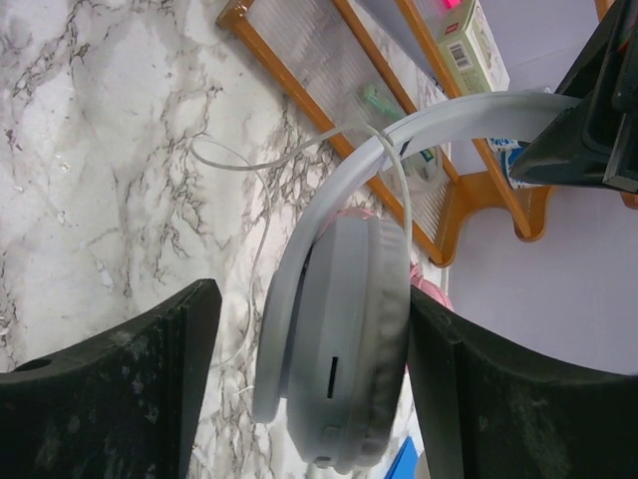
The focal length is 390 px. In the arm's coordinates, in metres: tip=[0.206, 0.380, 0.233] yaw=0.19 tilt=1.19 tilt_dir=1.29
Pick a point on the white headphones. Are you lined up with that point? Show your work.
White headphones: pixel (333, 339)
Where the gripper would land if lowered vertically: (100, 292)
Offset right in the image: about -0.019 m (measured parallel to the ground, though from here the point appears right of the landing spot)
Offset up in the image: about -0.013 m
Image right, in the arm's axes = (cos(yaw), sin(yaw)) = (cos(0.19), sin(0.19)) = (0.982, 0.189)
Image up, in the arm's axes = (-sin(yaw), cos(yaw)) = (-0.189, 0.982)
Move = offset right * image right + offset up * image up = -0.019 * (0.982, 0.189) + (-0.013) * (-0.189, 0.982) = (-0.016, -0.016) m
New position = tip + move = (0.206, 0.380) + (-0.016, -0.016) = (0.190, 0.364) m
Distance to move = sqrt((-0.016)^2 + (-0.016)^2) = 0.023 m
Lined up (within 0.02 m)? 0.023 >= 0.02, so no
